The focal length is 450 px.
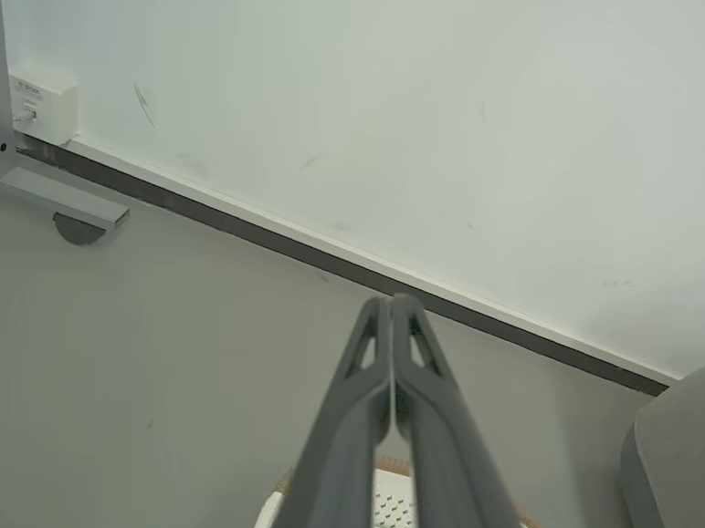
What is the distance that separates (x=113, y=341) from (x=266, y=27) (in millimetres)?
457

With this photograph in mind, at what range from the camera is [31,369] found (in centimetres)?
52.3

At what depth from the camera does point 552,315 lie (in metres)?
0.806

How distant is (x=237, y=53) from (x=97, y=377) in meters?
0.460

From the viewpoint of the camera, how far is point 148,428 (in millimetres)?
517

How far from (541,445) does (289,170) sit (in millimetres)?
603

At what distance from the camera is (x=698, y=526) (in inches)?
18.59

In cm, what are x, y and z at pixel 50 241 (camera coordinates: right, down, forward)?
(-43.7, -3.3, 66.5)

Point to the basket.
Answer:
(388,511)

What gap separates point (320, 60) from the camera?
61.3 centimetres

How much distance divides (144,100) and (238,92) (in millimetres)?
152

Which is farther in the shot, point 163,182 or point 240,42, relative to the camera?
point 163,182

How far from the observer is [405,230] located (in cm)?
75.1

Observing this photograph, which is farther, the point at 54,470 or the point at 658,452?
the point at 658,452

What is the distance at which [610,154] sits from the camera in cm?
61.7

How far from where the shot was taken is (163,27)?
623mm

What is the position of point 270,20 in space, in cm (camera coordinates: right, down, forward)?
(-10.6, -32.1, 59.4)

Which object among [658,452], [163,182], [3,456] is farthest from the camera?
[163,182]
